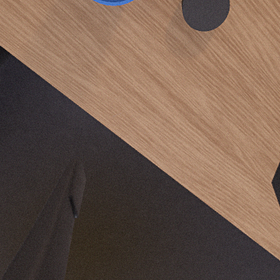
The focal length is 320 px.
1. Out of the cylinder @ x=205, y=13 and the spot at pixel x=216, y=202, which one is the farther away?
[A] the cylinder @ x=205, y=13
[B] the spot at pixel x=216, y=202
[B] the spot at pixel x=216, y=202
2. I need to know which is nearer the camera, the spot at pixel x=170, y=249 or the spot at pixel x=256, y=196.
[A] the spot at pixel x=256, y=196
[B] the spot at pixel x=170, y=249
[A] the spot at pixel x=256, y=196
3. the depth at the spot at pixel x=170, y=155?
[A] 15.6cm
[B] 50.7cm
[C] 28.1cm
[B] 50.7cm
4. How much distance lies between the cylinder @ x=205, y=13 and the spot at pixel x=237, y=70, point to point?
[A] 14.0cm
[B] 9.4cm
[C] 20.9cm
[B] 9.4cm
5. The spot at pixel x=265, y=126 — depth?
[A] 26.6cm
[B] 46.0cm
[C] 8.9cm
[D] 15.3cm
[B] 46.0cm
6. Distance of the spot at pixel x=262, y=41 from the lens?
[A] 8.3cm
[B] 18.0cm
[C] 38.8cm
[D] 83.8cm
[C] 38.8cm
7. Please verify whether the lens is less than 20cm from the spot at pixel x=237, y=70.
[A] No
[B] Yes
[A] No
